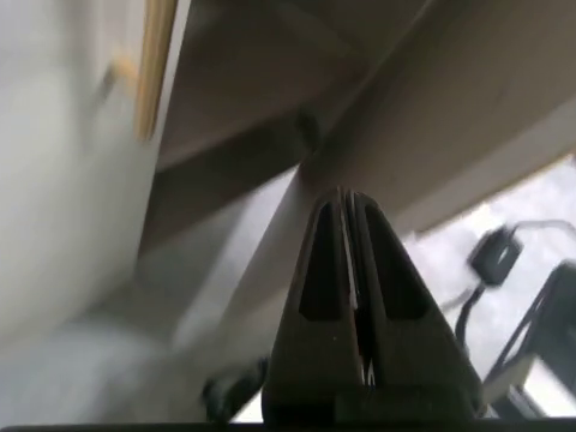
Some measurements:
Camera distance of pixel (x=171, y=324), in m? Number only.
0.689
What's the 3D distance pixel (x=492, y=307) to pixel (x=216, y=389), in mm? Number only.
793
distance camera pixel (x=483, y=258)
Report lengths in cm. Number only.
106.8
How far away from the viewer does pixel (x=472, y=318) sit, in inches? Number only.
40.0
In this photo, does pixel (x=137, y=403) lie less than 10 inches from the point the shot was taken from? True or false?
False.
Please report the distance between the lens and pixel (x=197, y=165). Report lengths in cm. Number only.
70.7
